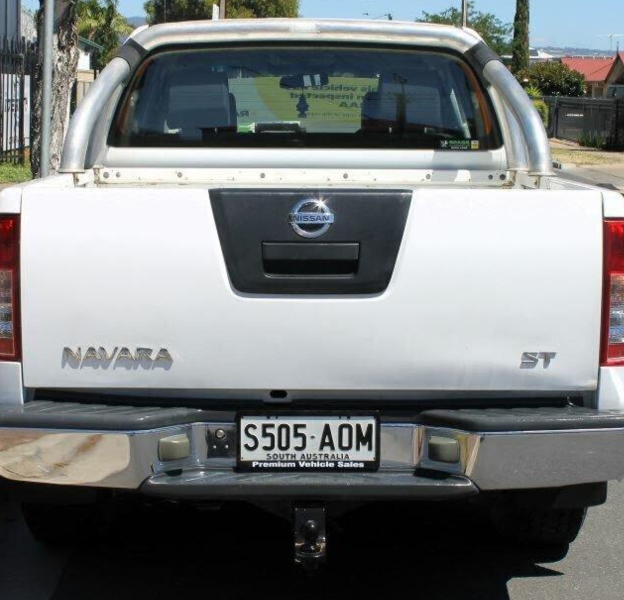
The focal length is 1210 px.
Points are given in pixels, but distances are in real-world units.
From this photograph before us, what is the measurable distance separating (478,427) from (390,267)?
539 millimetres

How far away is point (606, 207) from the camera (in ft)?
12.0

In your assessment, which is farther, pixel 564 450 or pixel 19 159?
pixel 19 159

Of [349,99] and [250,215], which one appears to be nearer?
[250,215]

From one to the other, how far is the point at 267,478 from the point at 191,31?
7.39ft

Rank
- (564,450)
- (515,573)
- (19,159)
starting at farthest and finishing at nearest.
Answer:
(19,159) → (515,573) → (564,450)

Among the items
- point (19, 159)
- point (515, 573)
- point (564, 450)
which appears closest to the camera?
point (564, 450)

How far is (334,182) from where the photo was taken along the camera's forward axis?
4.81m

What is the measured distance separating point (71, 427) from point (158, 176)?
1578mm

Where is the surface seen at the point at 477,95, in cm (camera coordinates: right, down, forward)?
(73, -90, 534)

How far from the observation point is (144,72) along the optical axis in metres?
5.23

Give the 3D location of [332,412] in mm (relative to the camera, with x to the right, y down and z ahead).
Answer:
(62, 341, 3685)

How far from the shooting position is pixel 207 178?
484 centimetres

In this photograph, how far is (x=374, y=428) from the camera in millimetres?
3667

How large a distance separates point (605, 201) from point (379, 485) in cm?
109

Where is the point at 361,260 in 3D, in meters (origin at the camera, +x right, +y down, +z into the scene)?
(0.15, -0.12, 3.62)

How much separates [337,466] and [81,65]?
1786 inches

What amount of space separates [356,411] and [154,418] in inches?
24.0

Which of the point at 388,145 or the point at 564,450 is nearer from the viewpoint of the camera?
the point at 564,450

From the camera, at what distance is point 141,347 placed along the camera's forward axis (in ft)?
11.9

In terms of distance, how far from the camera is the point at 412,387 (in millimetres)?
3663

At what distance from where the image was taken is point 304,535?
12.2 ft

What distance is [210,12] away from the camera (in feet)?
211
